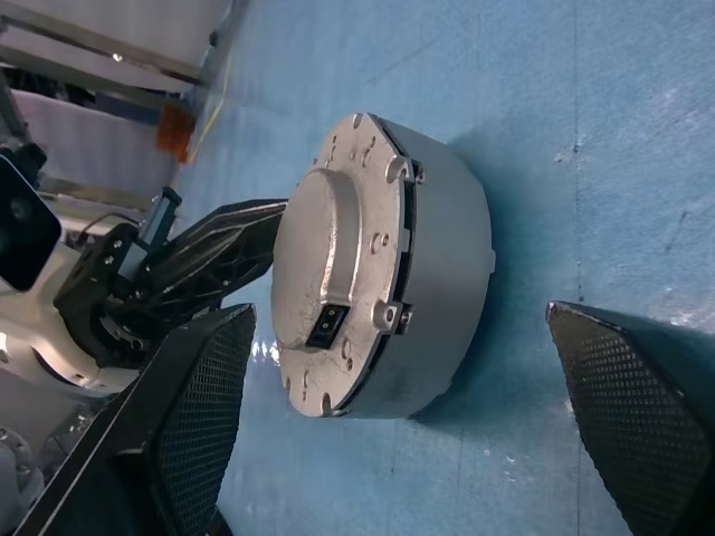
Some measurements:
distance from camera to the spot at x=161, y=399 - 2.5 in
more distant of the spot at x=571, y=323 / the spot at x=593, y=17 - the spot at x=593, y=17
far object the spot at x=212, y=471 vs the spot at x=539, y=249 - the spot at x=539, y=249
